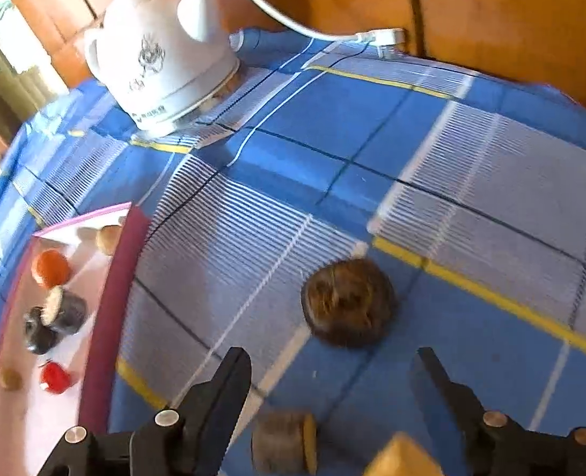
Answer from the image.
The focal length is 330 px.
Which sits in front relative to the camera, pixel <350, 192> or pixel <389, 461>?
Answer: That would be pixel <389, 461>.
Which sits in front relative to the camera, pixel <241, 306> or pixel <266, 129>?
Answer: That would be pixel <241, 306>.
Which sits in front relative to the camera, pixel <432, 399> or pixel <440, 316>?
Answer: That would be pixel <432, 399>.
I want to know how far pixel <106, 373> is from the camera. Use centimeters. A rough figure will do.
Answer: About 18 cm from the camera.
